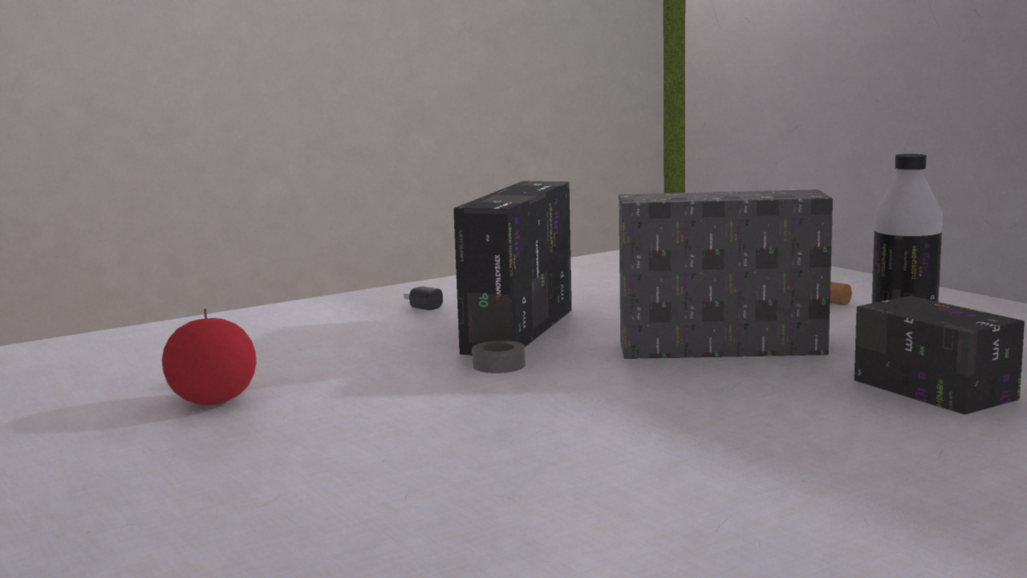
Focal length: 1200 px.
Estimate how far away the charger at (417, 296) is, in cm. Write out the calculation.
Actual size ≈ 4.8 cm
Endpoints: (403, 294), (442, 300)
Apparent size = √((442 - 403)² + (300 - 294)²) = 39 px
Distance = focal length × actual size / apparent size = 1200 × 4.8 / 39 = 147.7 cm
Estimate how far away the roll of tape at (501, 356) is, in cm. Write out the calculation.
Actual size ≈ 5.1 cm
Endpoints: (472, 356), (525, 356)
Apparent size = 525 - 472 = 53 px
Distance = focal length × actual size / apparent size = 1200 × 5.1 / 53 = 115.5 cm
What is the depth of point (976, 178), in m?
1.420
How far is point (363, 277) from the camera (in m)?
3.961
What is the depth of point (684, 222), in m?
1.176
